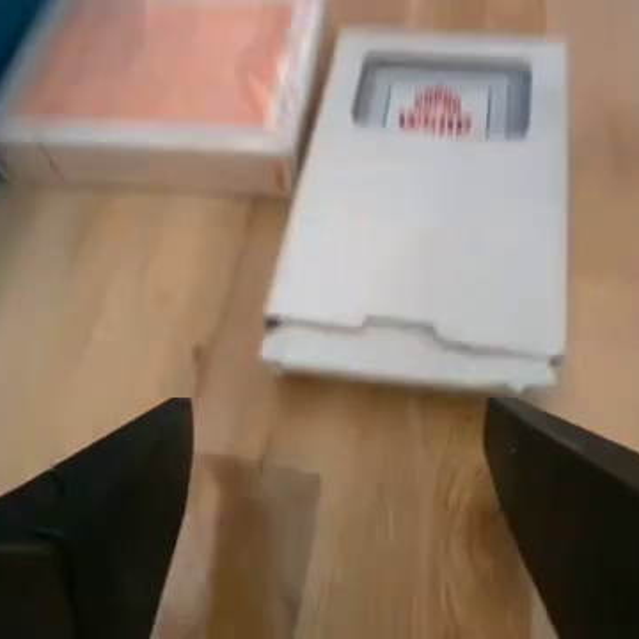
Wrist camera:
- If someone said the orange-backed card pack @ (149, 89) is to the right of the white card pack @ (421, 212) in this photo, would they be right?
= no
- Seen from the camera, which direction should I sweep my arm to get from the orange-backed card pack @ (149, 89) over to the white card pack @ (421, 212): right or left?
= right
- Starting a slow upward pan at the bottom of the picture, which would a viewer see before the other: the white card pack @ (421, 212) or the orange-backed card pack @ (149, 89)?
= the white card pack
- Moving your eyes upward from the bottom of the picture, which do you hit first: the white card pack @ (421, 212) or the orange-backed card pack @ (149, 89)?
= the white card pack
